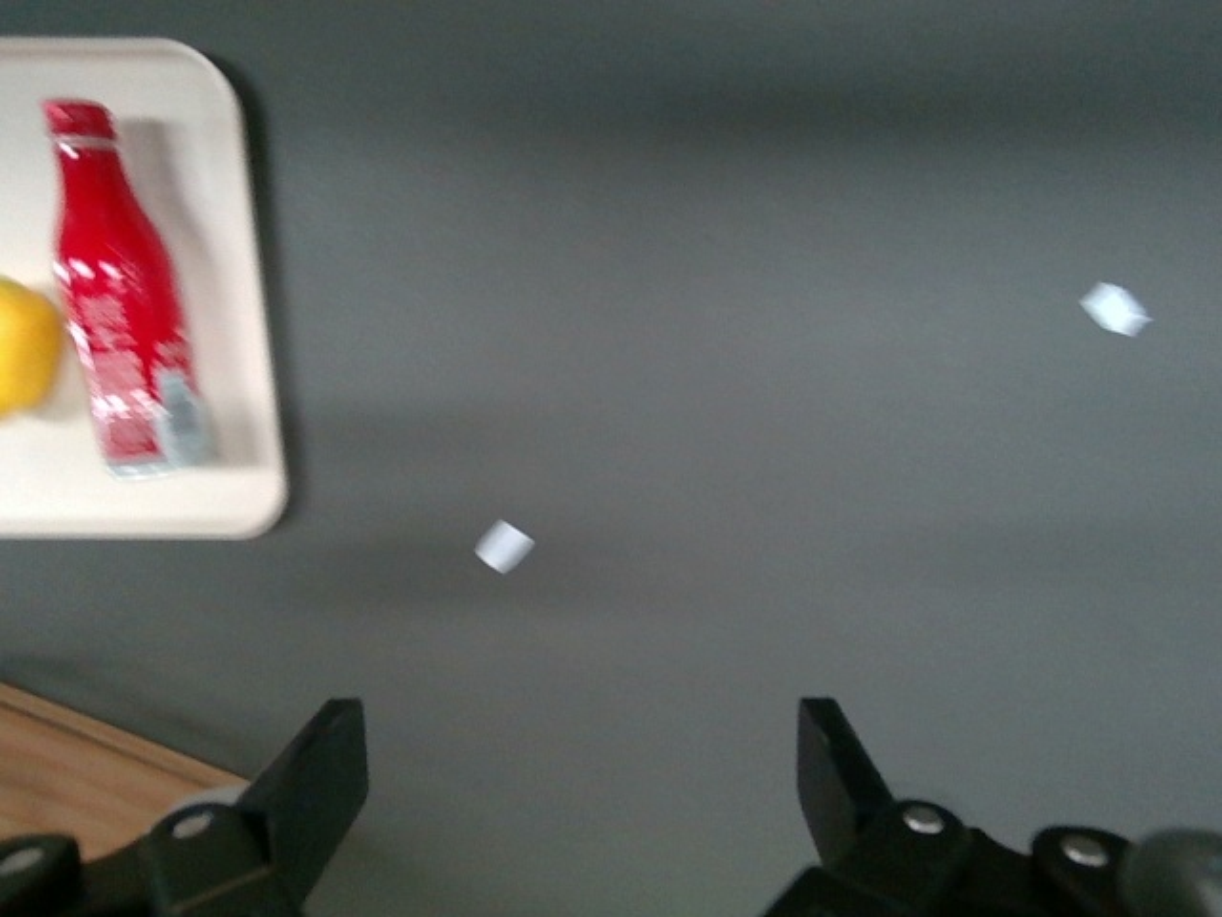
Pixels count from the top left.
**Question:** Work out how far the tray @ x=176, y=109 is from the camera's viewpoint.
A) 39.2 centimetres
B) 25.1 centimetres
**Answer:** A

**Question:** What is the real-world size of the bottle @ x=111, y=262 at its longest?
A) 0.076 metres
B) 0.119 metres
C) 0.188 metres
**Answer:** C

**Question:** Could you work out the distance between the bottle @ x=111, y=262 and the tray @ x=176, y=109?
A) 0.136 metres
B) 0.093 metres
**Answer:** B

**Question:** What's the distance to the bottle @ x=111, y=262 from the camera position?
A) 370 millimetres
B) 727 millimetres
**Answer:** A

